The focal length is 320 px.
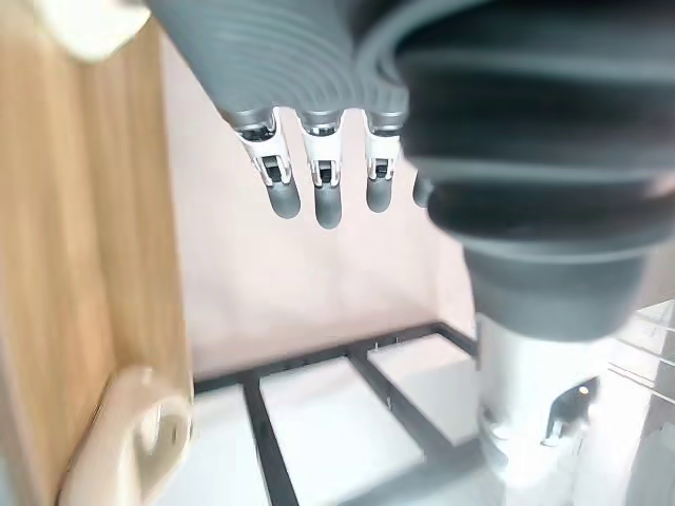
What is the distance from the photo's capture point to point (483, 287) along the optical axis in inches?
2.87

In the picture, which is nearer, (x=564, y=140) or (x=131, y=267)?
(x=564, y=140)

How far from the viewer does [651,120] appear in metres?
0.044

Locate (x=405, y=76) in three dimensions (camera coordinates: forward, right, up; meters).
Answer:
(0.059, 0.011, 0.034)

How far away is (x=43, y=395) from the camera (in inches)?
8.16

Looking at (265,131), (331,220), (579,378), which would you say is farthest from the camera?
(331,220)

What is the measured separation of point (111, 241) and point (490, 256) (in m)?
0.406

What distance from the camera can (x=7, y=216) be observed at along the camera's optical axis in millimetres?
185

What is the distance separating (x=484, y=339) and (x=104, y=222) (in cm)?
39.7

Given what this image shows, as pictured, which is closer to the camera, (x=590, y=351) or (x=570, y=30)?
(x=570, y=30)

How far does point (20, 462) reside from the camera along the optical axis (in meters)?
0.173

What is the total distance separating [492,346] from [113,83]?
0.413 metres

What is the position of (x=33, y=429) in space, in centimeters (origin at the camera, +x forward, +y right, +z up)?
(18.8, -18.9, -10.1)

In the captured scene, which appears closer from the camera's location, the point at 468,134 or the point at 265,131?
the point at 468,134

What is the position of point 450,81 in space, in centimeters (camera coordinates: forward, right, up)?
(5.4, 1.8, 3.1)

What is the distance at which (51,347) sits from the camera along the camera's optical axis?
8.89 inches

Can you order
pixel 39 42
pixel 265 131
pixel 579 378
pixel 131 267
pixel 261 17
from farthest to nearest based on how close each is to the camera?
pixel 131 267 > pixel 39 42 > pixel 265 131 > pixel 579 378 > pixel 261 17

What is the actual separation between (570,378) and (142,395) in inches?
14.27

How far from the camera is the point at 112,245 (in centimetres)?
35.0

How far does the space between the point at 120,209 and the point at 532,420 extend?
40.8 centimetres

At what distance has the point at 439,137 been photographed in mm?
58

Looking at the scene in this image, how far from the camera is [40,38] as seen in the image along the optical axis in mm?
226

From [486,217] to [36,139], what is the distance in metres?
0.305
